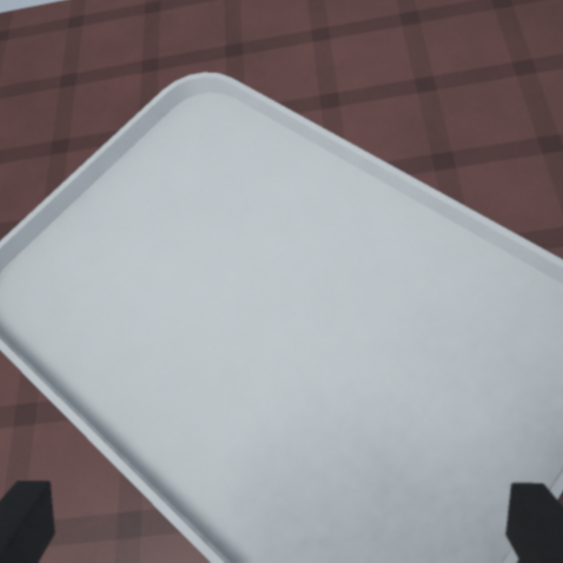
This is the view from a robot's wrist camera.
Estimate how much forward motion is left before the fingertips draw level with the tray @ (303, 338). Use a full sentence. The forward offset of the tray @ (303, 338) from the gripper's fingertips along the gripper's axis is 13 cm.
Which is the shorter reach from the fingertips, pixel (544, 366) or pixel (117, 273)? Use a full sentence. Checking pixel (544, 366) against pixel (117, 273), the one nearer my gripper is pixel (544, 366).
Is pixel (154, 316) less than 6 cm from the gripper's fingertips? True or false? False
